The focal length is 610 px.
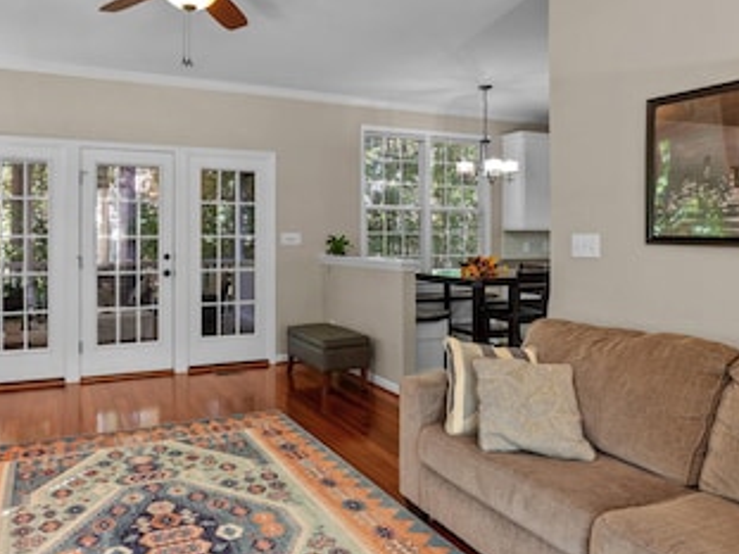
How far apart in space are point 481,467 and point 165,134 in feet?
13.1

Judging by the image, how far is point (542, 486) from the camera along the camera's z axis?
2.15 meters

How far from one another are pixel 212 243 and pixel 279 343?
1124 mm

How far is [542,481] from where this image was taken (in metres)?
2.18

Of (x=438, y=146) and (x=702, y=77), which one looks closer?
(x=702, y=77)

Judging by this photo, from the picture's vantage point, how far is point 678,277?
282cm

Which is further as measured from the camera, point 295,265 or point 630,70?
point 295,265

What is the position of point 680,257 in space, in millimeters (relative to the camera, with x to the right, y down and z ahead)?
(1314, -96, 2806)

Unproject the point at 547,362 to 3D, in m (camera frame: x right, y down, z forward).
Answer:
(0.76, 0.36, 2.84)

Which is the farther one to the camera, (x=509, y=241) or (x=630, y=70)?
(x=509, y=241)

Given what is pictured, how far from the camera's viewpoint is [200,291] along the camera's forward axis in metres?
5.33

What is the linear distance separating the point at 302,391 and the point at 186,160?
221cm

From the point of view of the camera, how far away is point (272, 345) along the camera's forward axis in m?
5.69

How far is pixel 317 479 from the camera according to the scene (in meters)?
3.15

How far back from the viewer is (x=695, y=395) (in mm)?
2353

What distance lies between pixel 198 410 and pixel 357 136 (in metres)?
3.14

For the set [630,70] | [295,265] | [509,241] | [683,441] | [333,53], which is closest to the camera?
[683,441]

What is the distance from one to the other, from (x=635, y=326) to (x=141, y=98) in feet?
13.5

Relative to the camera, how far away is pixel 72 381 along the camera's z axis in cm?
479

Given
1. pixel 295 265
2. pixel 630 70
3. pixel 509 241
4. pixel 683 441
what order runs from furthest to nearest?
pixel 509 241 > pixel 295 265 > pixel 630 70 > pixel 683 441

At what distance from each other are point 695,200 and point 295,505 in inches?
86.2

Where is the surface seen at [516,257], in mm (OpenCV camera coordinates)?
(1620, -247, 7214)

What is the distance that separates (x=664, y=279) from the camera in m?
2.88
